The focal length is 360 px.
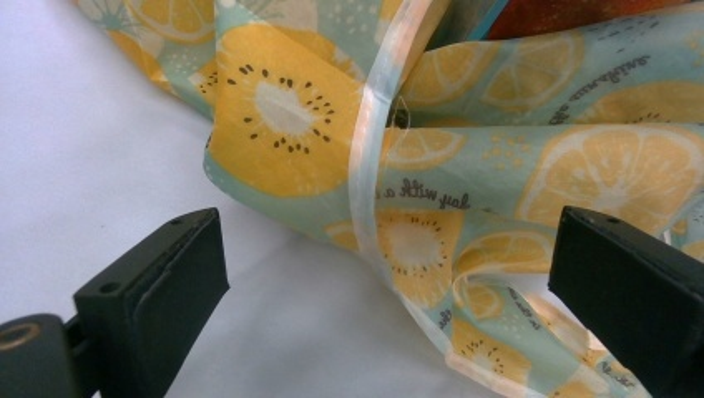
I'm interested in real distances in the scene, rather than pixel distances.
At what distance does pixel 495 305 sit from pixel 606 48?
0.10 m

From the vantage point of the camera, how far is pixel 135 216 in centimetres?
14.1

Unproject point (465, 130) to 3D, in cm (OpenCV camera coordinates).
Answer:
(2.9, -1.8, 9.3)

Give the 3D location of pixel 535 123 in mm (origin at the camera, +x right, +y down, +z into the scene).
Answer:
(57, -24, 112)

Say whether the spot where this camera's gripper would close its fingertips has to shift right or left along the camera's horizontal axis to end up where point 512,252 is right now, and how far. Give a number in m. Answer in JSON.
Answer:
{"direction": "right", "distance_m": 0.043}

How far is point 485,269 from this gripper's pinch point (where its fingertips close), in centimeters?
4.9

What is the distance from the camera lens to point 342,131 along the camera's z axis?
100 millimetres

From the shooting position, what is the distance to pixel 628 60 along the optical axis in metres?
0.10

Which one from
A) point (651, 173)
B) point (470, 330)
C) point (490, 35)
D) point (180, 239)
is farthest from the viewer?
point (470, 330)

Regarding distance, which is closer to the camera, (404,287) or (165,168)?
(404,287)

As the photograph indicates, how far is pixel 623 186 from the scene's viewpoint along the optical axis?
88 mm

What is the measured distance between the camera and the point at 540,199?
9.0 centimetres

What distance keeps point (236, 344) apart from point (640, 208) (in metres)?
0.14

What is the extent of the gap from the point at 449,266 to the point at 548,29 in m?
0.09

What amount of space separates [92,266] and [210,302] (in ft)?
0.26

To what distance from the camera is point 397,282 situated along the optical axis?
117mm

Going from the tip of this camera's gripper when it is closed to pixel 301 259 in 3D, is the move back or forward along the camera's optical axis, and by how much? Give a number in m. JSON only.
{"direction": "forward", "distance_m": 0.040}

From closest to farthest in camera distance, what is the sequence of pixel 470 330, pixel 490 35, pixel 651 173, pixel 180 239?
1. pixel 180 239
2. pixel 651 173
3. pixel 490 35
4. pixel 470 330

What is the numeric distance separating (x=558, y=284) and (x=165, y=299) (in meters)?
0.09

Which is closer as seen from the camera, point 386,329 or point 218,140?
point 218,140

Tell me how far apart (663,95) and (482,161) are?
0.196ft

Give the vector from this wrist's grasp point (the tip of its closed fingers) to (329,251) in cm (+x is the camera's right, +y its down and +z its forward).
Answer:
(-2.0, 1.5, 4.5)

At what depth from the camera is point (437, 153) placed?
0.10m

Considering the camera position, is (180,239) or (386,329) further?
(386,329)

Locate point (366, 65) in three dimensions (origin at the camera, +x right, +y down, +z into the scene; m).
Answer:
(0.004, -0.037, 0.100)

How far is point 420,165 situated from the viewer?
10.1 centimetres

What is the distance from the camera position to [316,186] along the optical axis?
106 mm
